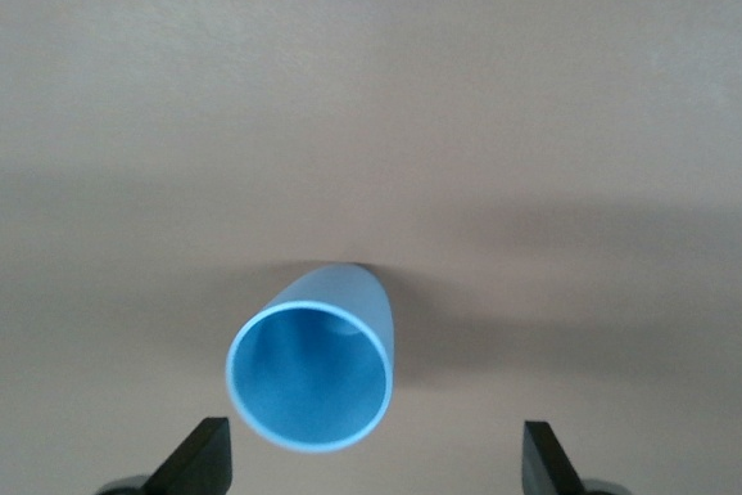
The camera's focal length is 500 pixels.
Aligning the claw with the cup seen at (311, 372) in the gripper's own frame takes 5.0 centimeters left and 2.8 centimeters down.
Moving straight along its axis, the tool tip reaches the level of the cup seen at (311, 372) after 13.3 centimeters.
